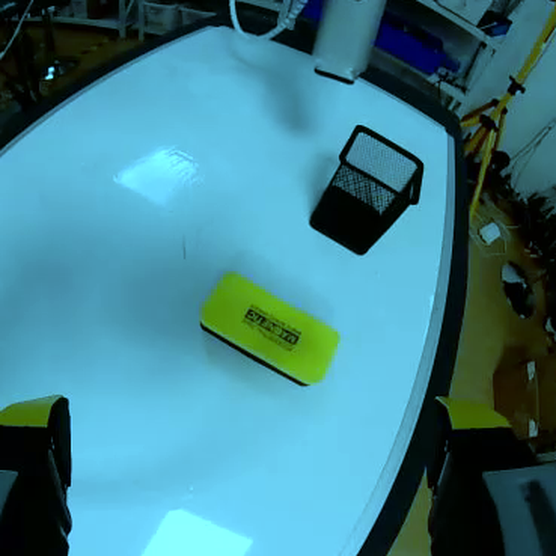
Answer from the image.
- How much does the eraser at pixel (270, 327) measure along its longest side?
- Physically, the eraser at pixel (270, 327) is about 11.1cm in length.
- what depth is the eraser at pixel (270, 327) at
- The eraser at pixel (270, 327) lies at roughly 24.3cm from the camera.
